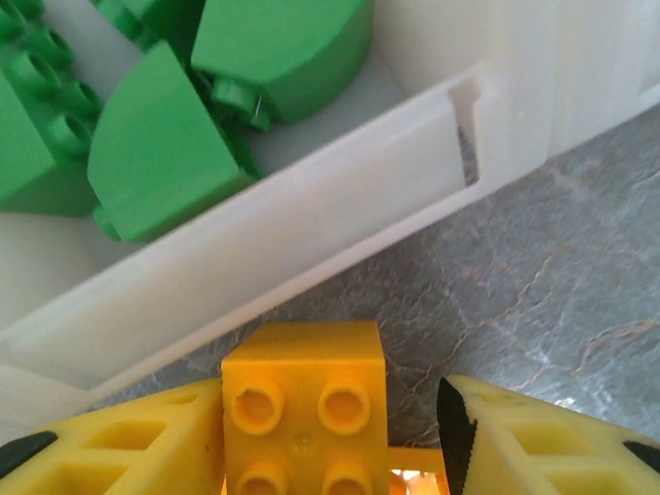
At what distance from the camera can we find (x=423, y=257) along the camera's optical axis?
0.367 ft

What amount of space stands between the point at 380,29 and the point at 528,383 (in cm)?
10.0

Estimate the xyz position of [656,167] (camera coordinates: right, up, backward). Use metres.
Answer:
(0.088, 0.021, -0.106)

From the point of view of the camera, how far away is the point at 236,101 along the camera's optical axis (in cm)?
8.5

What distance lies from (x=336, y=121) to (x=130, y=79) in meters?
0.052

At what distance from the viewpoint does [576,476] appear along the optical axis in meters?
0.057

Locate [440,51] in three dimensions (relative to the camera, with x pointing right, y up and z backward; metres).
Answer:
(0.020, 0.035, -0.071)

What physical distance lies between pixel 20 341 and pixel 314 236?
0.056 meters

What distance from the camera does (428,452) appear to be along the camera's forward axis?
0.365 feet

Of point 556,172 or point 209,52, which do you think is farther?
point 556,172

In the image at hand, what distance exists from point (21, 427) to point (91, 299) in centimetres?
3.8

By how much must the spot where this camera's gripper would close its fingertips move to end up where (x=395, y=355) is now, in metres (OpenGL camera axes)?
(0.018, 0.005, -0.019)

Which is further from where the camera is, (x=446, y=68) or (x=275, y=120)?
(x=275, y=120)

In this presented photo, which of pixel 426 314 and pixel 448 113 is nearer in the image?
pixel 448 113

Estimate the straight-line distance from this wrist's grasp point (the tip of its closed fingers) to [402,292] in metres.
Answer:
0.036

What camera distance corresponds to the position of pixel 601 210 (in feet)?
0.354

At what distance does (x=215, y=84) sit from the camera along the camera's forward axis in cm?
8.4

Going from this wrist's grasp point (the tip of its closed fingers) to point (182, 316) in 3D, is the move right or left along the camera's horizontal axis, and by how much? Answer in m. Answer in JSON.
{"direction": "left", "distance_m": 0.029}

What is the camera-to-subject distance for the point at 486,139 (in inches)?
2.72

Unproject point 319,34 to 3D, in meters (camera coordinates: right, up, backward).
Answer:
(-0.001, 0.042, -0.079)

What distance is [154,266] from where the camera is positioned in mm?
71

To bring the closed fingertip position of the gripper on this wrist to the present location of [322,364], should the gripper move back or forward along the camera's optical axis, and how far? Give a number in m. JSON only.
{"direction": "back", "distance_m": 0.018}

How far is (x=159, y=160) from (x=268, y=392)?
5.0cm

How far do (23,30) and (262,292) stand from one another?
0.086 meters

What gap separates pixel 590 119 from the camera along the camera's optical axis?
2.87 inches
